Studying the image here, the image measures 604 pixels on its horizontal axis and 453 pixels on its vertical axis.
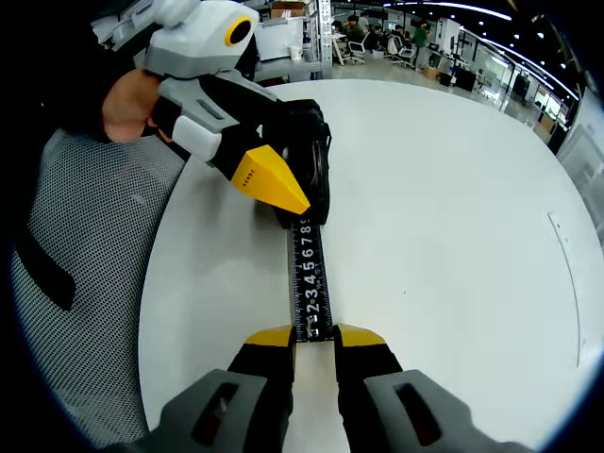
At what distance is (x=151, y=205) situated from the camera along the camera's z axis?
20.2 cm

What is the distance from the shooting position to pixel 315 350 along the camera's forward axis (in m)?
0.117

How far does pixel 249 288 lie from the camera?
14.4 cm

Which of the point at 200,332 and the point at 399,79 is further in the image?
the point at 399,79

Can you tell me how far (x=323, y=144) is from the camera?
0.122 m

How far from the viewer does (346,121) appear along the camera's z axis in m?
0.258

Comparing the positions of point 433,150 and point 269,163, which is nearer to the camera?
point 269,163

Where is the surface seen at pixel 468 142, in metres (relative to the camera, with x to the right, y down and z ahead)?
(0.268, -0.149, 0.232)

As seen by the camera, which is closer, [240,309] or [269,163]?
[269,163]

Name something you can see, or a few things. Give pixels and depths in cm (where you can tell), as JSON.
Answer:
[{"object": "grey mesh panel", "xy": [75, 263]}, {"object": "narrow dark blade", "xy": [310, 277], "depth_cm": 13.1}]

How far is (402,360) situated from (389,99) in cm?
41.1

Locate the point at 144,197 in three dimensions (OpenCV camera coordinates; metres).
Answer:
(-0.213, -0.044, 0.192)

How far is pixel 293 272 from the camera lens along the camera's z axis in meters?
0.134

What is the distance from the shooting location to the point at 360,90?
0.334 m

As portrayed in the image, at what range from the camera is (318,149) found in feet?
0.399

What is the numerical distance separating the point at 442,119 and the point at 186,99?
15.56 inches

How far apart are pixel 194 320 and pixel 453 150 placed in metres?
0.368

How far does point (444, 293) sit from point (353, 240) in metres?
0.089
